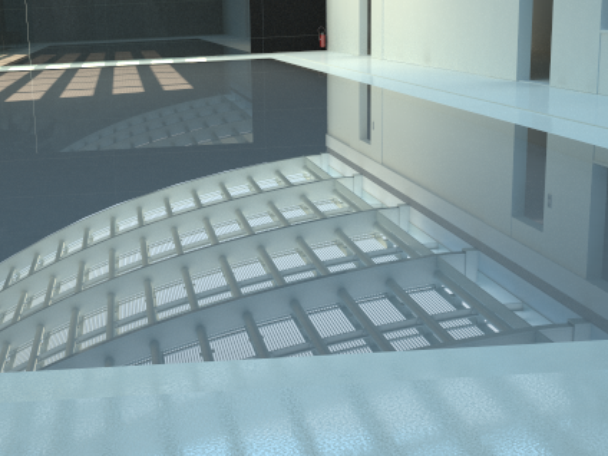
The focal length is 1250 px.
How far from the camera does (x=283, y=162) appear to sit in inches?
487

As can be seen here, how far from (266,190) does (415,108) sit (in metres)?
8.14

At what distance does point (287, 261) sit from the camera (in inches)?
293

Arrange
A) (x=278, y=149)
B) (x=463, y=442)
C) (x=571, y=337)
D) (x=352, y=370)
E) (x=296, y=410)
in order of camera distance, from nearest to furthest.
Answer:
(x=463, y=442) < (x=296, y=410) < (x=352, y=370) < (x=571, y=337) < (x=278, y=149)

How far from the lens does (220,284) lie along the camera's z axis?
22.4 ft

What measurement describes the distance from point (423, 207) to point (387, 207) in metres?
0.26

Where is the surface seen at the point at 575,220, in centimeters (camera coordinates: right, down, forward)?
(178, -3, 860)

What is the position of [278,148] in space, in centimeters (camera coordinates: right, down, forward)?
(-28, -83, 1367)

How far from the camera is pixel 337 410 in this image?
14.6 feet

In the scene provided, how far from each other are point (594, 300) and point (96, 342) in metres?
2.43

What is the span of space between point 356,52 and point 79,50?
29.9ft

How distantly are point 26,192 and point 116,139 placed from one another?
4558mm

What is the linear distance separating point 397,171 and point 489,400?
6.97 metres

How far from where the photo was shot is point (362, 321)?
19.5ft

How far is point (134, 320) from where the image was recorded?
606 cm

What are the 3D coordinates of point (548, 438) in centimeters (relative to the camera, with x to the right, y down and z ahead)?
(80, 69, 413)

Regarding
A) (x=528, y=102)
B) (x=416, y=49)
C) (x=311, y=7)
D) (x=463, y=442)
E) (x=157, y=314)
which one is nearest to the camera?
(x=463, y=442)

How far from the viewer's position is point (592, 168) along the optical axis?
1118 cm

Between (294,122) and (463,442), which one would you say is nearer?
(463,442)

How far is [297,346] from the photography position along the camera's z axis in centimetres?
551

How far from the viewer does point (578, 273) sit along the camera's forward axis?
22.7 feet

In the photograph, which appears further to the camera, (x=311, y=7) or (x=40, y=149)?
(x=311, y=7)

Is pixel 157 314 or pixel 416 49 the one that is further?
pixel 416 49
